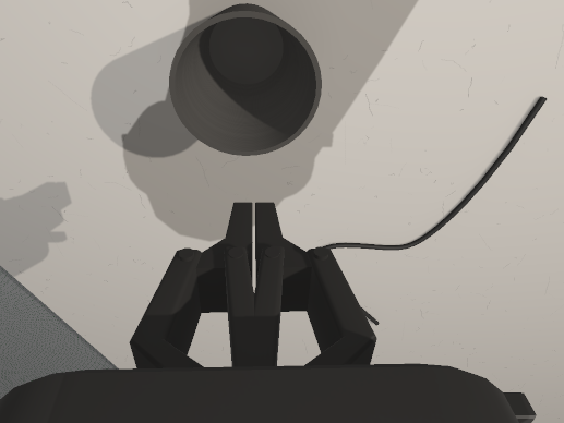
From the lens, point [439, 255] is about 42.6 cm away.
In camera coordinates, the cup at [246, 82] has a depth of 28.4 cm.
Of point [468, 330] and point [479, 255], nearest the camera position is point [479, 255].
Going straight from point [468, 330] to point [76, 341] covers 188.6 cm.
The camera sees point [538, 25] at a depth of 27.8 cm.
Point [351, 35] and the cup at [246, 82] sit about 8.2 cm from each other.
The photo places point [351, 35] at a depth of 27.2 cm.
